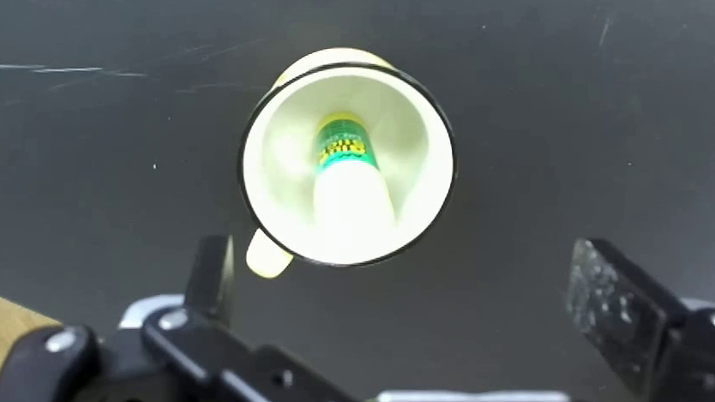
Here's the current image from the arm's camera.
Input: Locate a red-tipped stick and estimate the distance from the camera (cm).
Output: Can't see any red-tipped stick
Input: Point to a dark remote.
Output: Not in the image
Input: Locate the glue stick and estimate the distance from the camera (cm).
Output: x=351, y=175, 26 cm
